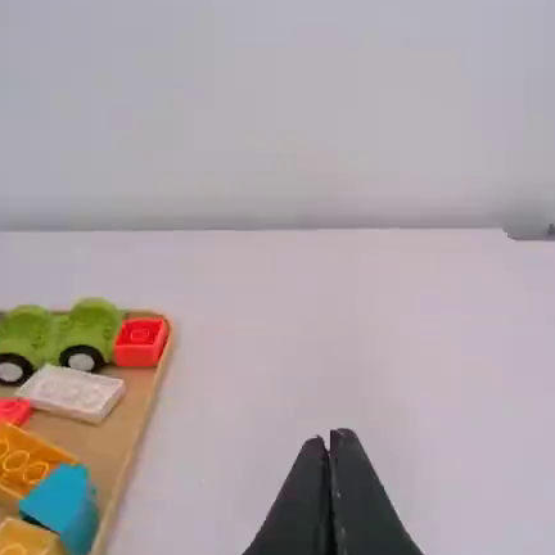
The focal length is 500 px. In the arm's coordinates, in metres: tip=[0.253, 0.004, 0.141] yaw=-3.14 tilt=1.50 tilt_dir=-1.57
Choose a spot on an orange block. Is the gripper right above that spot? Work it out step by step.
Orange block: at (14, 463)
Where the gripper would land: below the image
Gap right in the image: about -0.179 m
Gap up in the image: about 0.125 m
Image right, in the arm's axes = (cos(yaw), sin(yaw)) = (cos(-3.14), sin(-3.14)) = (-1.000, -0.002)
Image up, in the arm's axes = (-sin(yaw), cos(yaw)) = (0.002, -1.000)
Move = gap right * image right + gap up * image up = -0.179 * (-1.000, -0.002) + 0.125 * (0.002, -1.000) = (0.179, -0.125) m
Goal = tip + move = (0.253, 0.004) + (0.179, -0.125) = (0.432, -0.121) m
Distance to move = sqrt(0.179^2 + (-0.125)^2) = 0.218 m
Lined up (within 0.02 m)? 0.218 >= 0.02, so no
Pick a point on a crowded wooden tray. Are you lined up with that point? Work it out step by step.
Crowded wooden tray: at (126, 419)
Where the gripper would land: below the image
Gap right in the image: about -0.136 m
Gap up in the image: about 0.174 m
Image right, in the arm's axes = (cos(yaw), sin(yaw)) = (cos(-3.14), sin(-3.14)) = (-1.000, -0.002)
Image up, in the arm's axes = (-sin(yaw), cos(yaw)) = (0.002, -1.000)
Move = gap right * image right + gap up * image up = -0.136 * (-1.000, -0.002) + 0.174 * (0.002, -1.000) = (0.136, -0.174) m
Goal = tip + move = (0.253, 0.004) + (0.136, -0.174) = (0.389, -0.170) m
Distance to move = sqrt(0.136^2 + (-0.174)^2) = 0.221 m
Lined up (within 0.02 m)? 0.221 >= 0.02, so no
